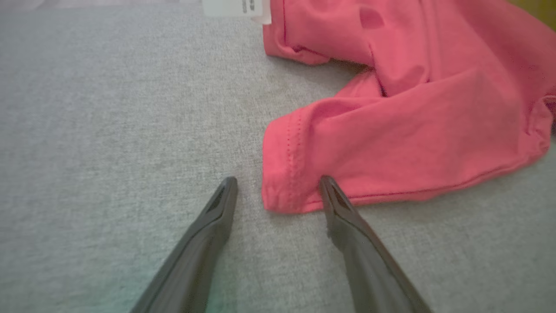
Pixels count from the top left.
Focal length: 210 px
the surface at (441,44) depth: 0.148 m.
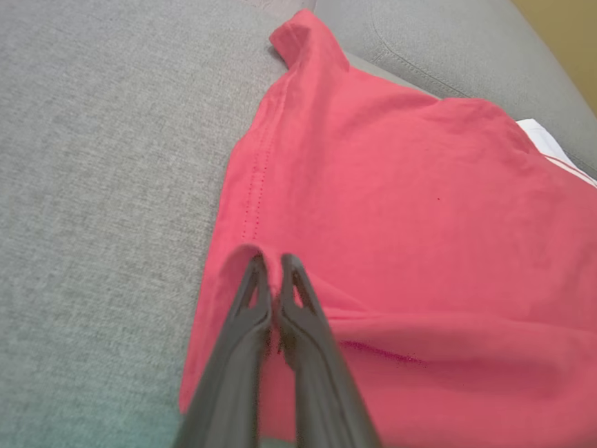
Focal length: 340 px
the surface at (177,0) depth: 0.232 m.
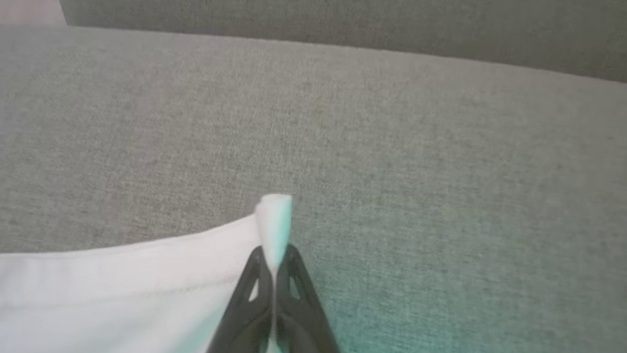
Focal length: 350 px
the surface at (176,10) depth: 0.272 m.
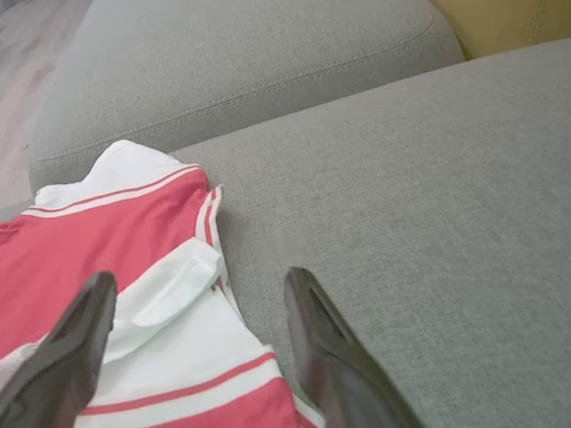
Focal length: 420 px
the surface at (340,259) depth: 0.235 m.
